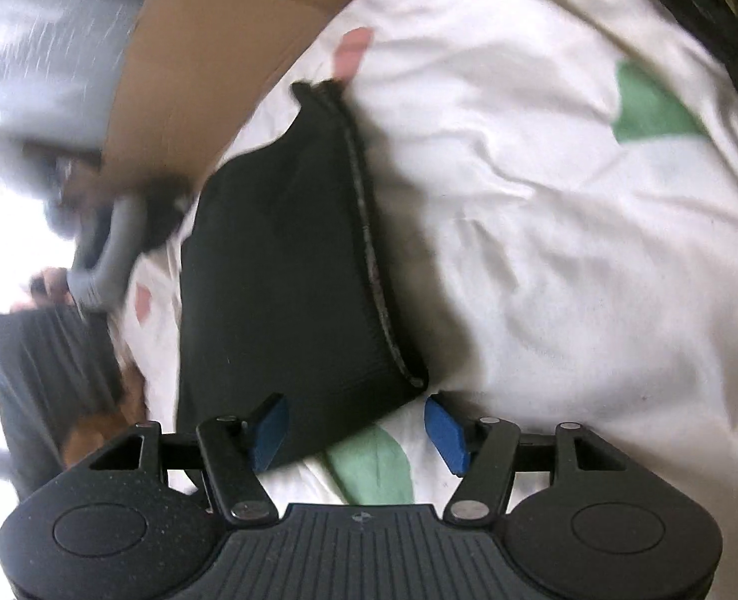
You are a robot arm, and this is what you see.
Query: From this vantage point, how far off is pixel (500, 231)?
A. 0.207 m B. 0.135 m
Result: B. 0.135 m
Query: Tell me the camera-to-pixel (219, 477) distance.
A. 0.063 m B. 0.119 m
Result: A. 0.063 m
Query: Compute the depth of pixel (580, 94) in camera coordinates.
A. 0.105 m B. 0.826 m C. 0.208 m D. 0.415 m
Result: A. 0.105 m
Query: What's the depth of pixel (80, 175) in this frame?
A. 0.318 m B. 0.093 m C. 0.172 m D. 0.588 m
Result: D. 0.588 m
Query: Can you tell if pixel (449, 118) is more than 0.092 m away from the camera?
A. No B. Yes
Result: B. Yes
